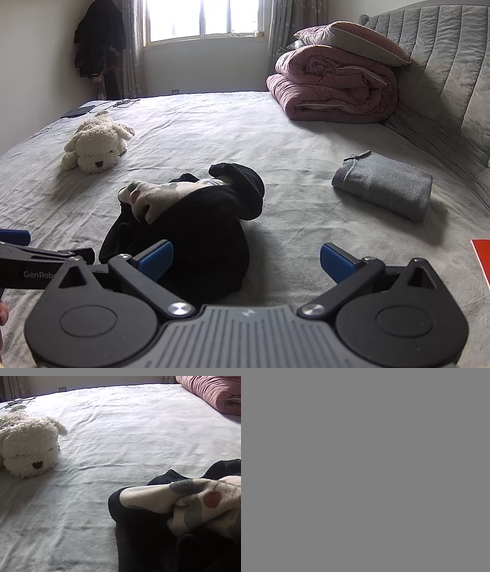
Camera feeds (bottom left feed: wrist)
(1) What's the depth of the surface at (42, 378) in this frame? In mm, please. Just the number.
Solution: 2294
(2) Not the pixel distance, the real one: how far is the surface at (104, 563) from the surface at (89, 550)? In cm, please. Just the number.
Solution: 2.9
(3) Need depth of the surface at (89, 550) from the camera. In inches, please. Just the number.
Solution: 10.8
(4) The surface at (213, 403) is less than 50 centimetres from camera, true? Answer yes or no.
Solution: no
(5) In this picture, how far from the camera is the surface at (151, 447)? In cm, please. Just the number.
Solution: 53.0
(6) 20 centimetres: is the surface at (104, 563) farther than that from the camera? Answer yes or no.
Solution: yes
